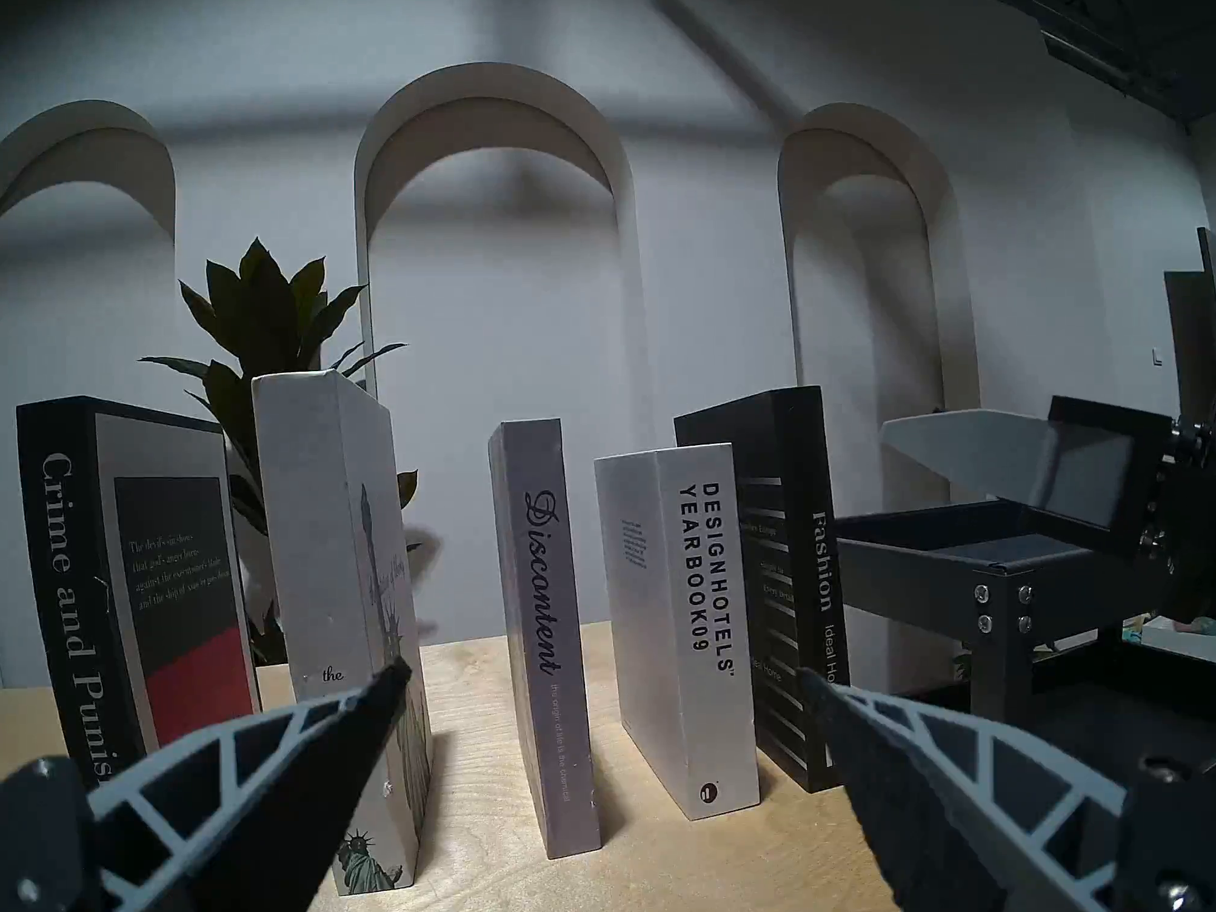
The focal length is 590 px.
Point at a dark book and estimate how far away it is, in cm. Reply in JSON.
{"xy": [776, 436], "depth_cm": 33.7}
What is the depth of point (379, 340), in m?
1.715
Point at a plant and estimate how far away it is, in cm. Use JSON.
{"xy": [270, 319], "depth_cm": 119.9}
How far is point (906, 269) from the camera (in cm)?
216.9
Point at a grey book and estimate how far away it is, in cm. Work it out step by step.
Location: (523, 448)
Edge pixels: (523, 421), (565, 855)
Apparent size = √((565 - 523)² + (855 - 421)²) = 436 px
True size ≈ 23.8 cm
Distance from the camera = focal length × true size / apparent size = 590 × 23.8 / 436 = 32.2 cm
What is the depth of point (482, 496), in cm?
181.5
